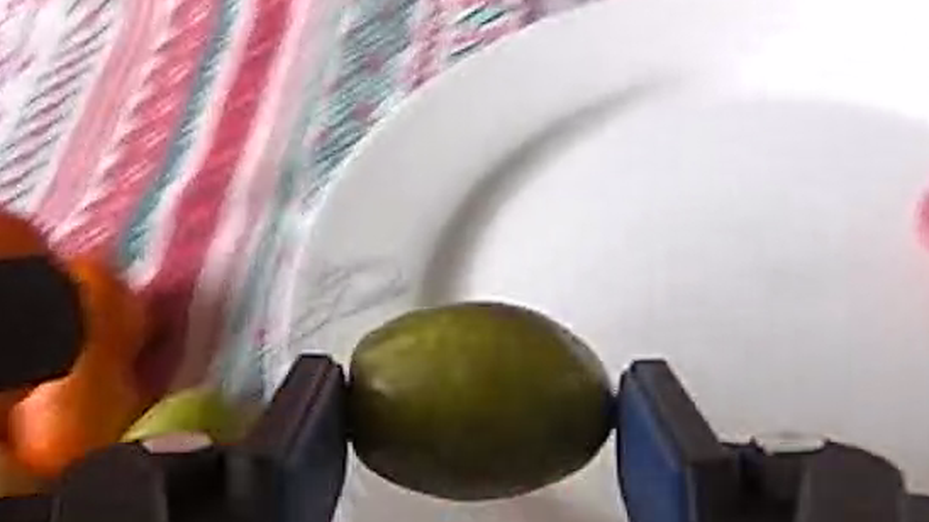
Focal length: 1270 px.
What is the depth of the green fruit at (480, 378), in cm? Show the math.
Actual span ~ 2.3 cm
Edge pixels: (480, 304), (480, 500)
Span in the image = 500 - 304 = 196 px
Distance from the camera = focal length * actual span / span in the image = 1270 * 2.3 / 196 = 14.9 cm
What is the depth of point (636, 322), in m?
0.262
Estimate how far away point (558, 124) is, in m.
0.313
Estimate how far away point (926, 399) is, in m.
0.230
